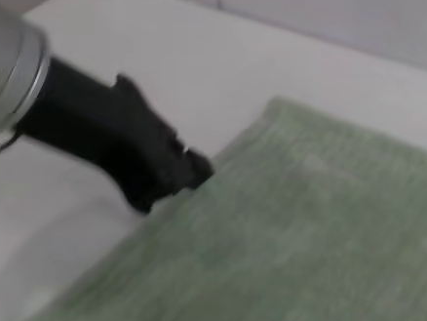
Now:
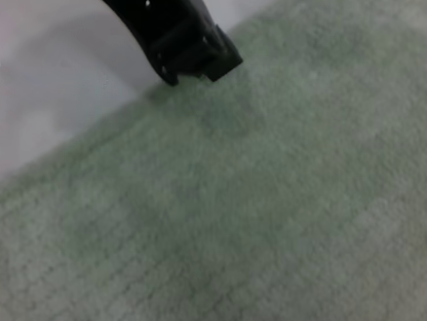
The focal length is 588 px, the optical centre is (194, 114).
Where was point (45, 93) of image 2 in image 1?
[40, 259]
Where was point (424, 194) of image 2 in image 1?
[324, 301]
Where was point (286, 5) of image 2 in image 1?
[219, 164]
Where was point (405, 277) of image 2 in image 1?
out of view
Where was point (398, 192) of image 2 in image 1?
[305, 302]
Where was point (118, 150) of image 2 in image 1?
[97, 297]
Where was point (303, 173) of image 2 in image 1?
[236, 296]
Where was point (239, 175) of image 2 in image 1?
[188, 304]
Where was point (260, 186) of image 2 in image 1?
[205, 311]
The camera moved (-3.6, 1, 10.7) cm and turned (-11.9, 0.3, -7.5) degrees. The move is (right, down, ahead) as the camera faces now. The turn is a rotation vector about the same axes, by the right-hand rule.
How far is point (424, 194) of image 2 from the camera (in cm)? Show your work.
Match in image 1: (324, 301)
Lens distortion: small
Without the rotation = (324, 301) rotated by (11.9, -0.3, 7.5) degrees = (298, 188)
Parallax in x = 298 - 424 = -126 px
Pixels from centre = 298 - 194 = 104 px
Depth = (focal length * move right - pixels from centre * move ahead) / parallax = (588 * (-3.6) - 104 * 10.7) / (-126) = (-2116.8 - 1112.8) / (-126) = -3229.6 / (-126) = 25.6 cm
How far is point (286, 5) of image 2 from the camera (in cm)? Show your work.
Match in image 1: (219, 164)
Lens distortion: small
Without the rotation = (219, 164) rotated by (11.9, -0.3, 7.5) degrees = (217, 44)
Parallax in x = 217 - 286 = -69 px
Pixels from centre = 217 - 194 = 23 px
Depth = (focal length * move right - pixels from centre * move ahead) / parallax = (588 * (-3.6) - 23 * 10.7) / (-69) = (-2116.8 - 246.1) / (-69) = -2362.9 / (-69) = 34.2 cm
